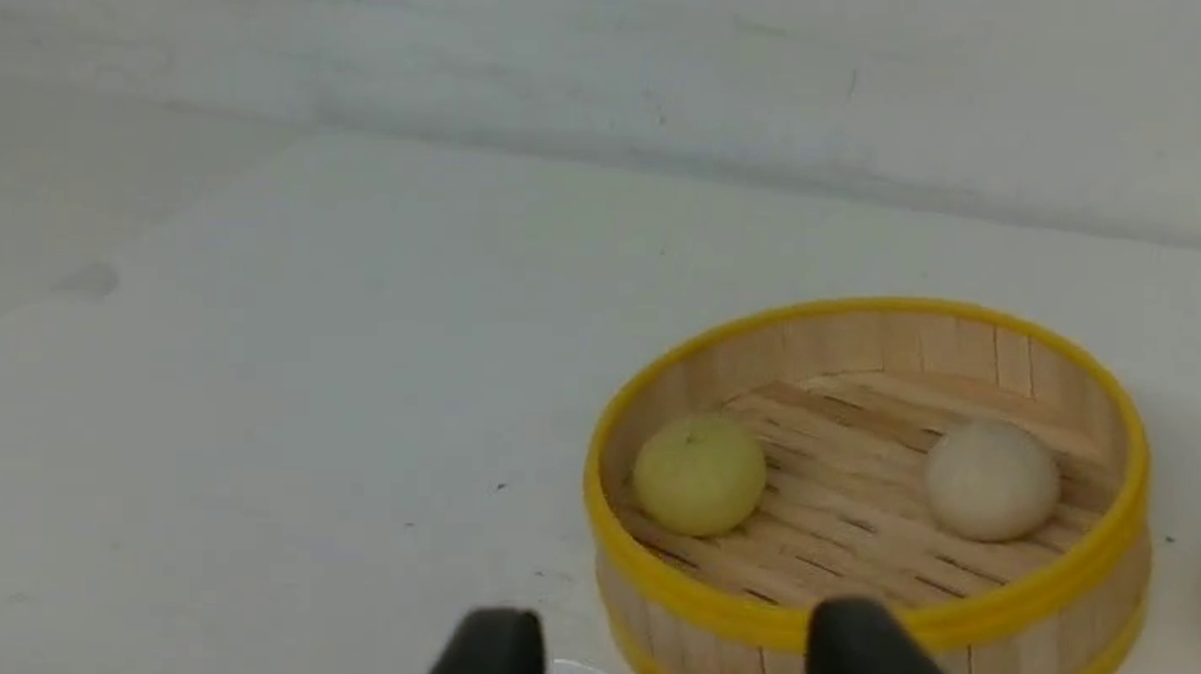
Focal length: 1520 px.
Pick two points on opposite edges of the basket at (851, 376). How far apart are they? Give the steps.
Physical span: about 20.3 cm
Edges: (597, 552), (1145, 495)
Span in pixels = sqrt((1145 - 597)^2 + (552 - 495)^2) = 551 px
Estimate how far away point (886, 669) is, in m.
0.101
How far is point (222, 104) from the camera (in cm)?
126.0
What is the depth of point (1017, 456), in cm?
59.4
